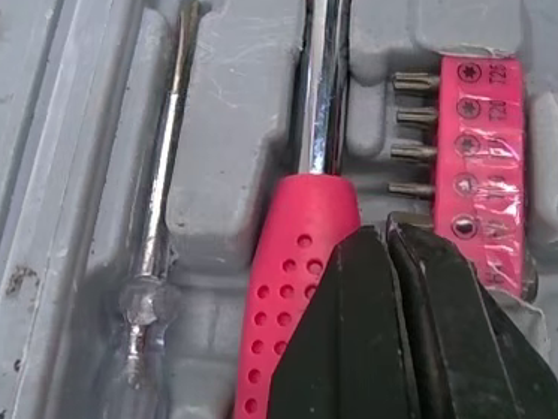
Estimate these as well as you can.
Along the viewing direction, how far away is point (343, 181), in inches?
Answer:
about 4.2 inches
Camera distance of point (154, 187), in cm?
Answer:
about 11.1 centimeters
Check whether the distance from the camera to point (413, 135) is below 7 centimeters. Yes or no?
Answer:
no
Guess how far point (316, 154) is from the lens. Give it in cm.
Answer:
about 10.9 centimeters
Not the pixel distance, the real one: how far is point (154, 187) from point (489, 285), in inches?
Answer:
about 2.4 inches
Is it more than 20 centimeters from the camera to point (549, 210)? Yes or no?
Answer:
no
